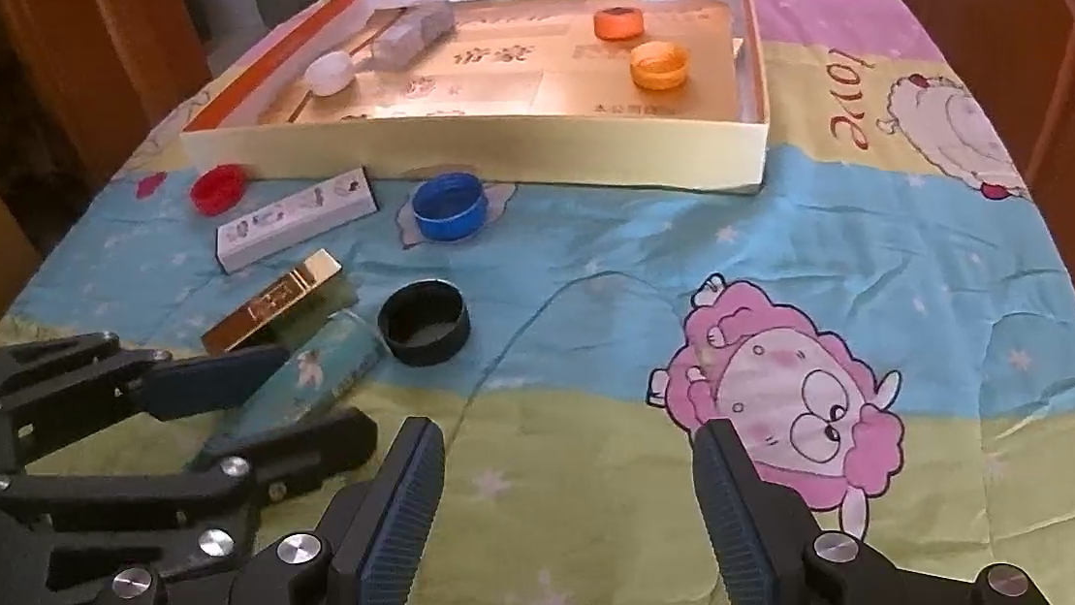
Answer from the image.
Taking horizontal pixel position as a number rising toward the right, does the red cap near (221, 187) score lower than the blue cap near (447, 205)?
yes
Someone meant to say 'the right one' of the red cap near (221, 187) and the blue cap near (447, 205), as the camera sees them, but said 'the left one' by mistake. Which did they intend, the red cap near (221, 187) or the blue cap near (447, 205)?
the blue cap
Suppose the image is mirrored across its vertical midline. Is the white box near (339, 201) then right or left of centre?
right
